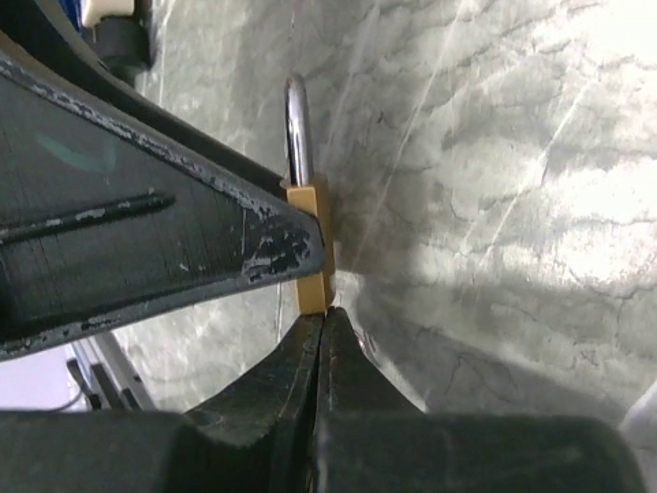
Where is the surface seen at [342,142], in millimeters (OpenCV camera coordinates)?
(4, -30, 155)

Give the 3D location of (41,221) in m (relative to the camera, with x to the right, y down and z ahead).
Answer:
(-0.060, -0.005, 0.114)

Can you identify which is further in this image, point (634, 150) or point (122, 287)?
point (122, 287)

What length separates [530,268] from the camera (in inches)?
4.19

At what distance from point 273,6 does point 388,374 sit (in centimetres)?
12.4

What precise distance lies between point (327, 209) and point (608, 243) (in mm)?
69

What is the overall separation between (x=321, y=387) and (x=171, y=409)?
0.929 ft

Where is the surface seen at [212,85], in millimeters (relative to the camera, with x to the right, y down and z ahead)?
(-49, -68, 228)

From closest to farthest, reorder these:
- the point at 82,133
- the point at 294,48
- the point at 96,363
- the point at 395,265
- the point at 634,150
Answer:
the point at 634,150 < the point at 82,133 < the point at 395,265 < the point at 294,48 < the point at 96,363

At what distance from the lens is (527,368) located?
110mm

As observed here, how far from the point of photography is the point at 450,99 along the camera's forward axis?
0.391ft

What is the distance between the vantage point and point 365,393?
84 millimetres

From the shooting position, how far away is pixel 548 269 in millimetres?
103

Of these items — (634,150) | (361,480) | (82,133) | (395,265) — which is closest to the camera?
(361,480)

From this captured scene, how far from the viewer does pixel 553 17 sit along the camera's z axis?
3.79 inches

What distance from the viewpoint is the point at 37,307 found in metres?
0.119

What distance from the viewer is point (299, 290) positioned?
0.134 metres

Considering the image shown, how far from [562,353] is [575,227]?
2.5cm

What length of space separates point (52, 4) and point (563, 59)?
14.6cm

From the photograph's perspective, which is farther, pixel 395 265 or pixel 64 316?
pixel 395 265

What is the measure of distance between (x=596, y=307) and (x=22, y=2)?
0.164 metres

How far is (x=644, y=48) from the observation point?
8.4 cm

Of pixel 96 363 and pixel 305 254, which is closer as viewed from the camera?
pixel 305 254
